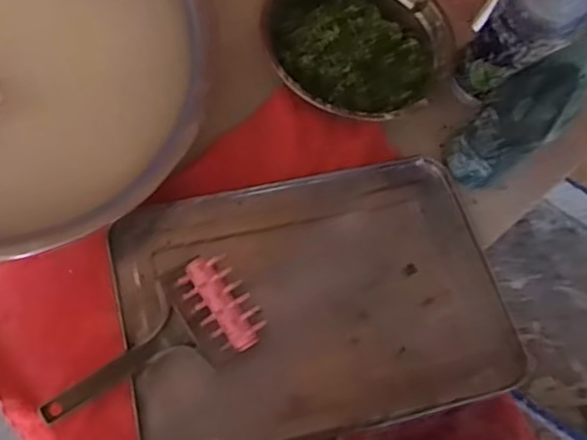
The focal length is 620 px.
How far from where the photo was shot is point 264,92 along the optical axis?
2.035 feet

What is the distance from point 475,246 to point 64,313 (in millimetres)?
391

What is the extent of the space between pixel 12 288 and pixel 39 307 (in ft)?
0.10

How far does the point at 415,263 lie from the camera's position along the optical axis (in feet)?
2.02

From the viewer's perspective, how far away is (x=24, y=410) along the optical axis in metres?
0.51

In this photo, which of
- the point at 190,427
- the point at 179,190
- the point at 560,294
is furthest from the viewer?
the point at 560,294

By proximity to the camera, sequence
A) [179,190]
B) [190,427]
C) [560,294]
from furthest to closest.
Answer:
[560,294] → [179,190] → [190,427]

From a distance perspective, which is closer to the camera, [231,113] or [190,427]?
[190,427]

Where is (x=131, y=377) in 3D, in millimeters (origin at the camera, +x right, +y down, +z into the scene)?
(-141, 137, 527)

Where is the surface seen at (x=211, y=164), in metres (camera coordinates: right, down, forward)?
(-0.082, -0.055, 0.607)

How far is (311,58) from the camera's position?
0.62 metres

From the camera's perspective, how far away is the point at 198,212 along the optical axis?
0.58 metres

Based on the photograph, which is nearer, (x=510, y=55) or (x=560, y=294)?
(x=510, y=55)

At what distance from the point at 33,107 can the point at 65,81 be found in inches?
1.51

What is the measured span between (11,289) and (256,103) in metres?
0.30

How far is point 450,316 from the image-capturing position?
59.9 centimetres

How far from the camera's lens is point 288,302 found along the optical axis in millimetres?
572

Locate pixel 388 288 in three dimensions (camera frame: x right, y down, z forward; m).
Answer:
(0.086, 0.064, 0.608)

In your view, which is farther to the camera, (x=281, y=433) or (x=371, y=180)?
(x=371, y=180)

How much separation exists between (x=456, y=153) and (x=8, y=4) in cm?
44.5

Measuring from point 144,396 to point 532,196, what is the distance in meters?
0.43

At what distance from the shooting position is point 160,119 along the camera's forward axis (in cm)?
59.1

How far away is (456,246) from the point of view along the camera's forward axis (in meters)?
0.62
